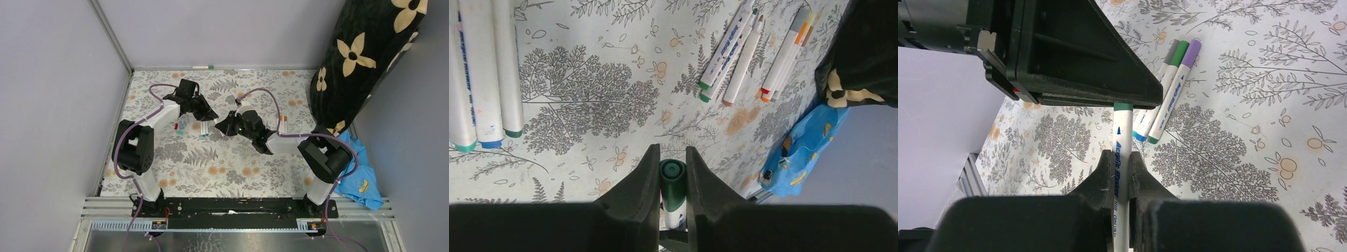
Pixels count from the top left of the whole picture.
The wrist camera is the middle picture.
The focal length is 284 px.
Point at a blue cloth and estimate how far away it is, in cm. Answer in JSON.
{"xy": [800, 148], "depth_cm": 59.0}
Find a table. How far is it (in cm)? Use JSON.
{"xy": [596, 37], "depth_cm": 19.6}
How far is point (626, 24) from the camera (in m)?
0.21
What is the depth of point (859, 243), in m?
0.03
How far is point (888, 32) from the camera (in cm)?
43.9
